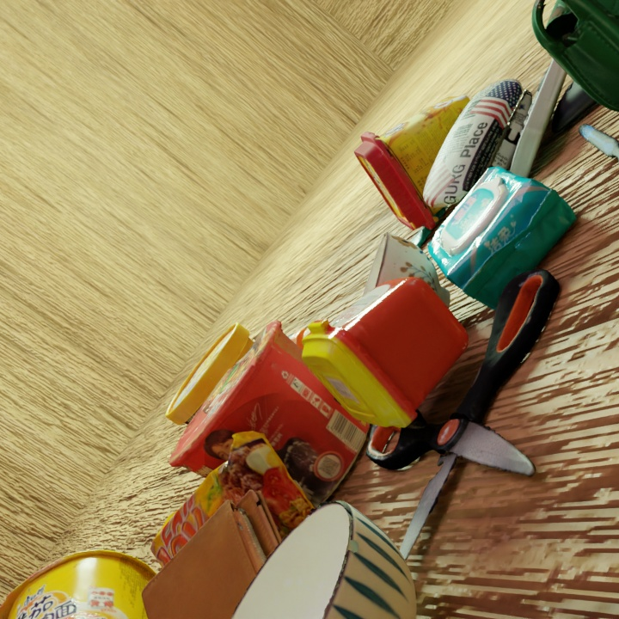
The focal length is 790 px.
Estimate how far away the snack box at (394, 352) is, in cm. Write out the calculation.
Edge pixels: (334, 397), (443, 301)
Real size ≈ 9.2 cm
Size in pixels = sqrt((443 - 334)^2 + (397 - 301)^2) = 145 px
Distance from the camera = focal length * real size / size in pixels = 790 * 9.2 / 145 = 50.1 cm
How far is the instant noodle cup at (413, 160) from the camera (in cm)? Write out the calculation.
Edge pixels: (429, 107), (429, 230)
Real size ≈ 13.2 cm
Size in pixels = 230 - 107 = 123 px
Distance from the camera = focal length * real size / size in pixels = 790 * 13.2 / 123 = 84.8 cm
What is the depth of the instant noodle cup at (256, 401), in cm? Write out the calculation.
Edge pixels: (281, 323), (172, 466)
Real size ≈ 14.2 cm
Size in pixels = sqrt((281 - 172)^2 + (466 - 323)^2) = 180 px
Distance from the camera = focal length * real size / size in pixels = 790 * 14.2 / 180 = 62.3 cm
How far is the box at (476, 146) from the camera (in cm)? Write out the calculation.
Edge pixels: (516, 80), (436, 213)
Real size ≈ 14.7 cm
Size in pixels = sqrt((516 - 436)^2 + (213 - 80)^2) = 155 px
Distance from the camera = focal length * real size / size in pixels = 790 * 14.7 / 155 = 74.9 cm
